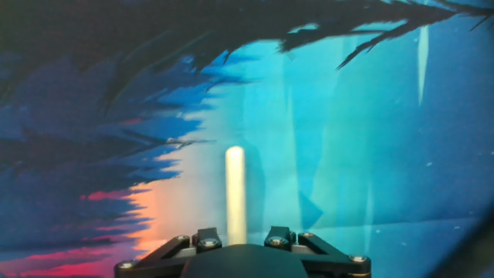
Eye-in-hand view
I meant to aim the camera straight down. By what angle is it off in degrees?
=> 3°
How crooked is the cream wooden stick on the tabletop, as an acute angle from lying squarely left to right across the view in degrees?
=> 88°
